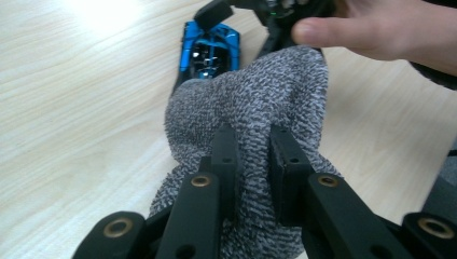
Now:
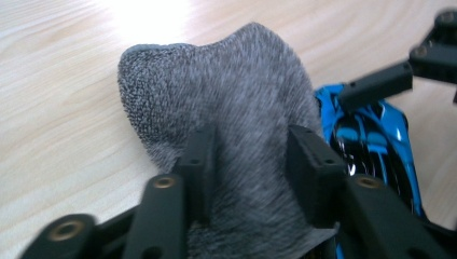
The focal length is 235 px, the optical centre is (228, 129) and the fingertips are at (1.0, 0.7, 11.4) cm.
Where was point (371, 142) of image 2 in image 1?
[215, 46]
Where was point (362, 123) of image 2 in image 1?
[213, 37]
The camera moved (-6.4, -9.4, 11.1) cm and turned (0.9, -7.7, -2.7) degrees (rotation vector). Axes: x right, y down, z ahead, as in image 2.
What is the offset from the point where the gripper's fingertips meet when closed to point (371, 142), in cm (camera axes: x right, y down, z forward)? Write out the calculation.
Same point in image 1: (215, 46)
Lens distortion: small
Without the rotation = (215, 46) rotated by (-0.9, 7.7, 2.7) degrees = (250, 50)
Disparity in x = 250 - 371 = -121 px
Pixels from centre = 250 - 228 = 22 px
Depth = (focal length * move right - pixels from centre * move ahead) / disparity = (235 * (-6.4) - 22 * 11.1) / (-121) = (-1504 - 244.2) / (-121) = -1748.2 / (-121) = 14.4 cm
Right of the camera = (x - centre x) * depth / focal length = (371 - 228) * 14.4 / 235 = 8.8 cm
Down from the camera = (y - centre y) * depth / focal length = (142 - 129) * 14.4 / 235 = 0.8 cm
Offset = (right, down, depth) - fingertips = (8.8, 0.8, 14.4) - (1.0, 0.7, 11.4) = (7.8, 0.1, 3.0) cm
Is that point where the fingertips would close? no
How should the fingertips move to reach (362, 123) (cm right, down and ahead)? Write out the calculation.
Same point in image 1: (213, 37)
Lens distortion: small
Without the rotation = (213, 37) rotated by (-0.9, 7.7, 2.7) degrees = (249, 41)
Disparity in x = 249 - 362 = -113 px
Pixels from centre = 249 - 228 = 21 px
Depth = (focal length * move right - pixels from centre * move ahead) / disparity = (235 * (-6.4) - 21 * 11.1) / (-113) = (-1504 - 233.1) / (-113) = -1737.1 / (-113) = 15.4 cm
Right of the camera = (x - centre x) * depth / focal length = (362 - 228) * 15.4 / 235 = 8.8 cm
Down from the camera = (y - centre y) * depth / focal length = (123 - 129) * 15.4 / 235 = -0.4 cm
Offset = (right, down, depth) - fingertips = (8.8, -0.4, 15.4) - (1.0, 0.7, 11.4) = (7.8, -1.1, 4.0) cm
Is that point where the fingertips would close? no
